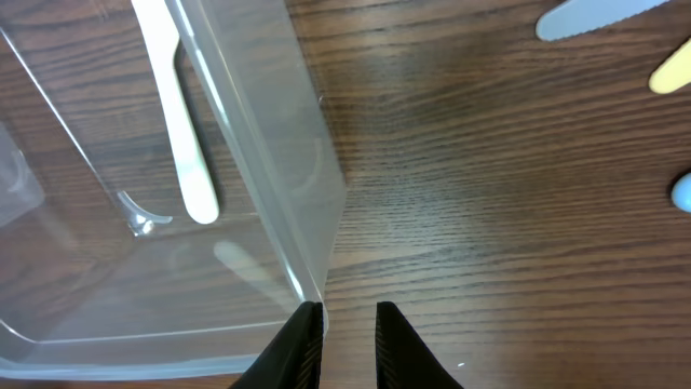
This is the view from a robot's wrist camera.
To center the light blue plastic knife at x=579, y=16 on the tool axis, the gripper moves 95 mm right and 78 mm up.
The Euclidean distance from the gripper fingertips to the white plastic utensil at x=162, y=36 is 163 mm.
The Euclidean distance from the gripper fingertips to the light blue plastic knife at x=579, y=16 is 149 mm.
